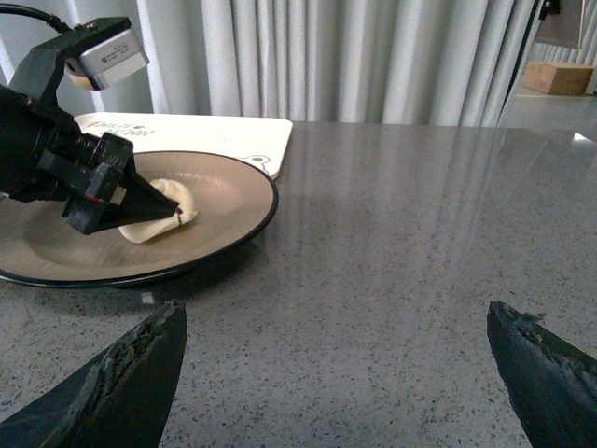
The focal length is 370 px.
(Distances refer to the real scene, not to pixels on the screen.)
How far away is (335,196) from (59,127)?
0.279m

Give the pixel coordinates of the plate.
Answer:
[229,191]

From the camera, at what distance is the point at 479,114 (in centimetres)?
69.7

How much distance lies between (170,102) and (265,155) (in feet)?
0.954

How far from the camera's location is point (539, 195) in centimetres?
44.7

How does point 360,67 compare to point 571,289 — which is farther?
point 360,67

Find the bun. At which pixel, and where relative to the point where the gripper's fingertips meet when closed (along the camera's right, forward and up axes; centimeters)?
[144, 231], offset (-13.4, 20.1, 2.1)

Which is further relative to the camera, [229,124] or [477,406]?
[229,124]

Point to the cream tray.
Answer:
(206, 133)

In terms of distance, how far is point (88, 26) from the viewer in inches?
9.25

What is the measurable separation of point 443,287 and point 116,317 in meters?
0.243

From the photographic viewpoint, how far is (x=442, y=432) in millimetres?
189

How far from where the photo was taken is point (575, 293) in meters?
0.288

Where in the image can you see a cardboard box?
(559, 77)

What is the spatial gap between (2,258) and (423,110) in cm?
70.5

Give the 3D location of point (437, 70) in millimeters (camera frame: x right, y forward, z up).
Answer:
(258, 688, 295)

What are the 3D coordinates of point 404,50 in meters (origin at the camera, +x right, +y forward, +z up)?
(0.185, 0.647, 0.312)

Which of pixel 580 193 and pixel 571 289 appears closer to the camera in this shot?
pixel 571 289

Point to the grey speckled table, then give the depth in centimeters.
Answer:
(401, 234), 36.0 centimeters

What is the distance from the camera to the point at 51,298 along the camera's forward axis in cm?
27.0

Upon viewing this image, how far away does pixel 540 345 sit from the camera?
80mm

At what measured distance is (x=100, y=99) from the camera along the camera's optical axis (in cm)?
70.6
